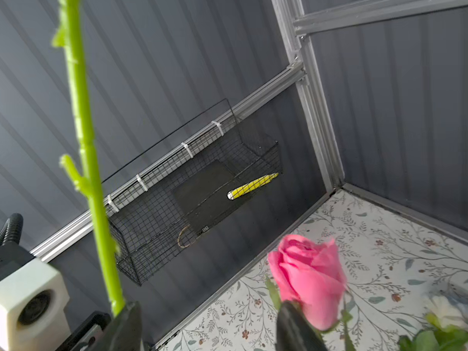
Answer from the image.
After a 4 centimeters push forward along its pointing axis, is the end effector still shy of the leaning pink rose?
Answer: Yes.
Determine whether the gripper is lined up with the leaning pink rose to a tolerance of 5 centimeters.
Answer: No.
